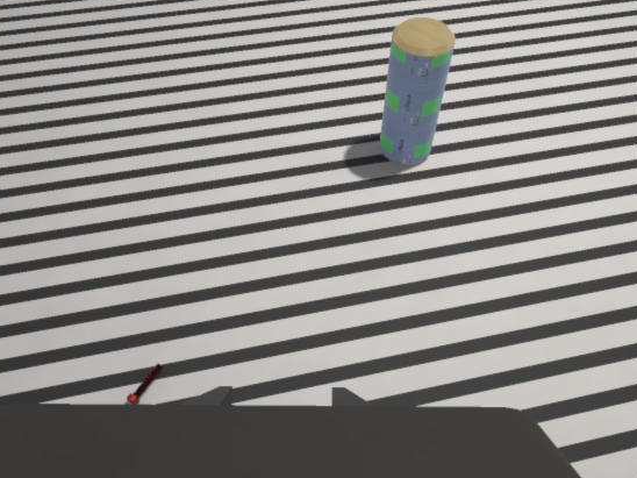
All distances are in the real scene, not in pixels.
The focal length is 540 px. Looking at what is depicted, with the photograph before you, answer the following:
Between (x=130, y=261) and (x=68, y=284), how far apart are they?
0.055 metres

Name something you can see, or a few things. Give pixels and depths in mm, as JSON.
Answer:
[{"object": "bolt", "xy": [144, 385], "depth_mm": 404}, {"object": "can", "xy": [415, 88], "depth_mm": 464}]

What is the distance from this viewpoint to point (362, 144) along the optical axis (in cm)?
56.2

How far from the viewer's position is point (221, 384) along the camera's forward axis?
1.346 feet

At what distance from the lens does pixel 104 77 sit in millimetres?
630

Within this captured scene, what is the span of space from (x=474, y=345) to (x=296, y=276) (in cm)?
15.9

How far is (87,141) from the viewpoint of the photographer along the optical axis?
0.568m

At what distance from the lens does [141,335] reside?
435mm

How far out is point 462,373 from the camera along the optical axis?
1.356 feet

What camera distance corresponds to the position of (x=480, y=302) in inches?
17.71

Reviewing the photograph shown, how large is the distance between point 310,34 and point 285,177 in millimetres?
244

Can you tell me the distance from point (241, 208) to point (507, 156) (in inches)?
10.89

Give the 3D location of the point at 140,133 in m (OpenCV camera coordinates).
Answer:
(-0.190, -0.112, 0.574)

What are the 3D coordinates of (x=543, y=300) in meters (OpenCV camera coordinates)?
(0.190, 0.052, 0.451)

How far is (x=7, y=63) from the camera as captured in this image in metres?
0.647
